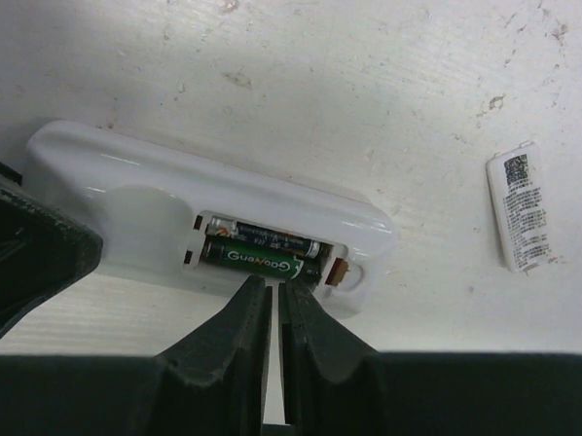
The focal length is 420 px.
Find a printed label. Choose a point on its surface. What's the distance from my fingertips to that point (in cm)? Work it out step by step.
Where the fingertips would meet: at (273, 284), depth ≈ 14.9 cm
Printed label: at (524, 209), depth ≈ 18.6 cm
Forward = object depth - fingertip depth = 18.6 - 14.9 = 3.7 cm
Right of the fingertips ≈ 11.0 cm
Down from the fingertips ≈ -2.8 cm
Distance = sqrt(forward^2 + right^2 + down^2) = sqrt(3.7^2 + 11.0^2 + (-2.8)^2) = 11.9 cm
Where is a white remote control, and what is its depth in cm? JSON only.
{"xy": [135, 205], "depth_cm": 13.5}
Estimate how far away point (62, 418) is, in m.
0.031
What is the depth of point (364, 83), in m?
0.155
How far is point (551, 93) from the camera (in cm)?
17.1
